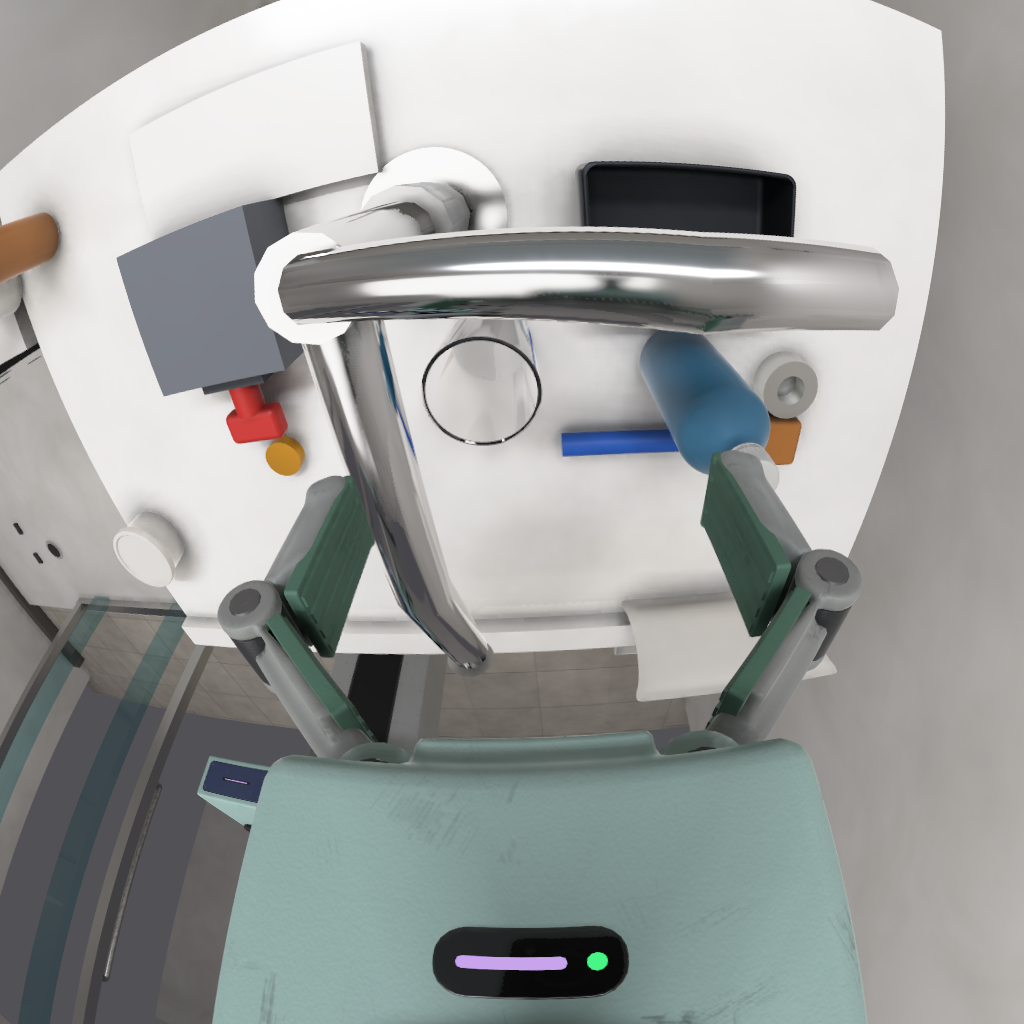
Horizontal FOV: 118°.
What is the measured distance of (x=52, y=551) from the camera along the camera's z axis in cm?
171.0

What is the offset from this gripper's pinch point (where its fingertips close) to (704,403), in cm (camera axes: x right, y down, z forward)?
(10.0, -5.6, 12.2)

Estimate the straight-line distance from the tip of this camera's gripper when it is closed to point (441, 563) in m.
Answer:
0.107

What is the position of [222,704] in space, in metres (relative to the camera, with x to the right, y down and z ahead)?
(-1.779, 1.183, 2.555)

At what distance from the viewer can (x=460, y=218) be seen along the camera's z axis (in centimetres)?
25.6

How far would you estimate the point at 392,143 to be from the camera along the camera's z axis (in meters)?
0.269

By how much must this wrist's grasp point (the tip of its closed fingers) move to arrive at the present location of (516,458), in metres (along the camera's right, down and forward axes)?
(-0.002, -0.042, 0.293)

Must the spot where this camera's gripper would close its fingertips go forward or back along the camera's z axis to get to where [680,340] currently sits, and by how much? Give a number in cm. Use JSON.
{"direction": "forward", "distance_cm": 18.4}

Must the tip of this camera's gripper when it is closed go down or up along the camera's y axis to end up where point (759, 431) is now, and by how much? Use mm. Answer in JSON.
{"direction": "up", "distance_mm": 41}

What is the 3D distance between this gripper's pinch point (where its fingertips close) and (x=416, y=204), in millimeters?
182

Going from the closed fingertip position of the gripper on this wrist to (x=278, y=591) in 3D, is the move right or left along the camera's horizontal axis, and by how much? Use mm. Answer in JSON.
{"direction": "left", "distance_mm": 58}

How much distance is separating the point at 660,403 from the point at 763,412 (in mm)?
73

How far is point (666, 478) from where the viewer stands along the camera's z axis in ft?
1.435

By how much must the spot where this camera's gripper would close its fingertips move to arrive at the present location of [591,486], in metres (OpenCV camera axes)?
(0.066, -0.019, 0.309)

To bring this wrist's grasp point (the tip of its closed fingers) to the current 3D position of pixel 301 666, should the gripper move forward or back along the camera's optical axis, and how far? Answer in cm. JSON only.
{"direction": "back", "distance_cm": 5.4}

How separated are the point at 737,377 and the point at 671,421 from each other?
1.94 inches

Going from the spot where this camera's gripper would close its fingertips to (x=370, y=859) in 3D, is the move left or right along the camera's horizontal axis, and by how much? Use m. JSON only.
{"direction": "left", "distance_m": 0.022}

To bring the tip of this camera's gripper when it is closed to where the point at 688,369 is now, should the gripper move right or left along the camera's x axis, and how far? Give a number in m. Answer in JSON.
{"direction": "right", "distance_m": 0.103}

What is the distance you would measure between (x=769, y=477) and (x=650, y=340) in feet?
0.538

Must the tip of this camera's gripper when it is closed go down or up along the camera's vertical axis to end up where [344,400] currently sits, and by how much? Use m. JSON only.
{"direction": "up", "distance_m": 0.034}
